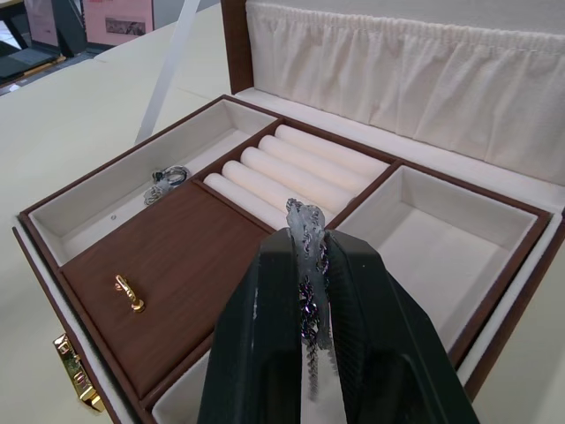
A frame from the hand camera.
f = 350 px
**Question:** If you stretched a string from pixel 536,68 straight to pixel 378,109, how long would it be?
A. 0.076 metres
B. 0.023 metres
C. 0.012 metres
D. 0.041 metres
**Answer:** A

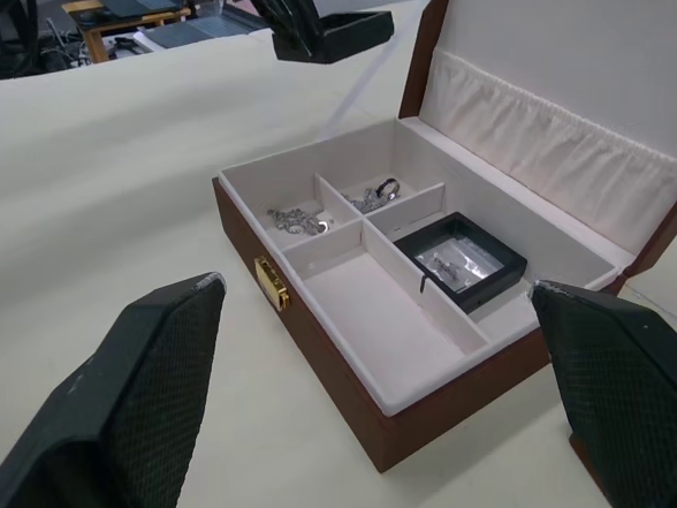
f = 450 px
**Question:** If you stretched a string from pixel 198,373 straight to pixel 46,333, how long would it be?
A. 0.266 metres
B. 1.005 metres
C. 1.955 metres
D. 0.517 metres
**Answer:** A

